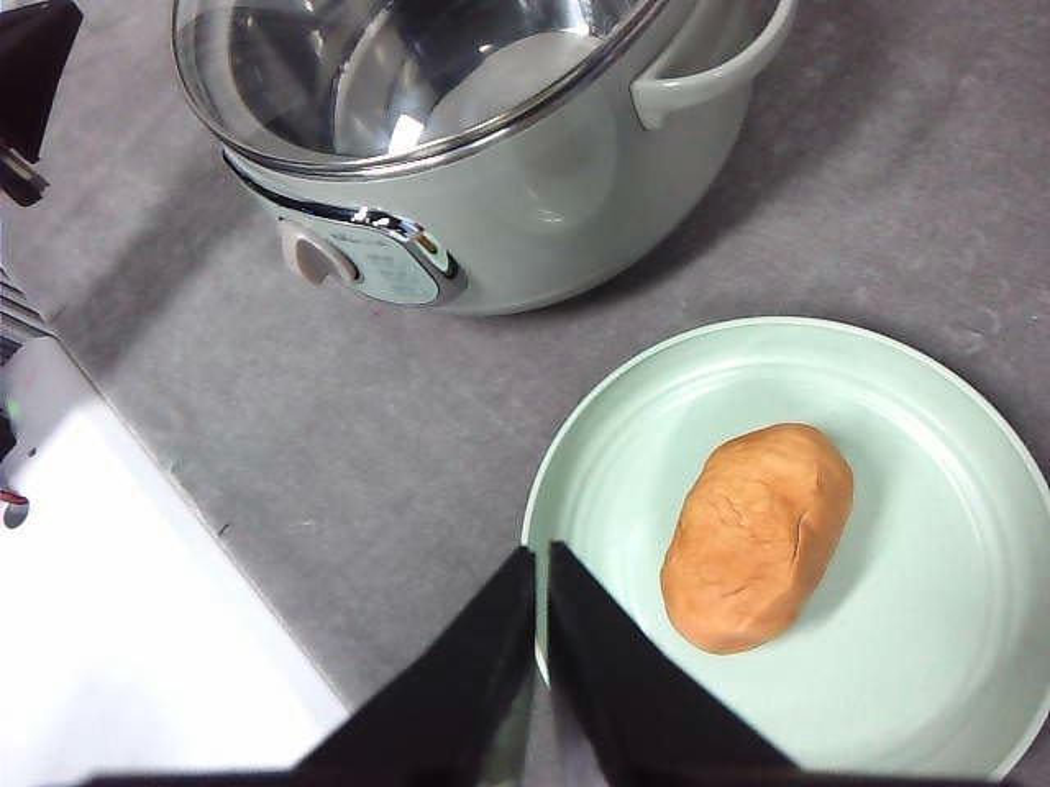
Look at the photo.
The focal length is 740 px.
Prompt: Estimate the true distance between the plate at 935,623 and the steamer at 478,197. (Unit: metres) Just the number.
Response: 0.233

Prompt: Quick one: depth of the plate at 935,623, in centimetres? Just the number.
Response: 27.8

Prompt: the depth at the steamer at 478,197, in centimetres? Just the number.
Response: 27.7

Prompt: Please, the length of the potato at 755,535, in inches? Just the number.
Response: 3.6

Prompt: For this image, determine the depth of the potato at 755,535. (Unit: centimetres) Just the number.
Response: 26.1

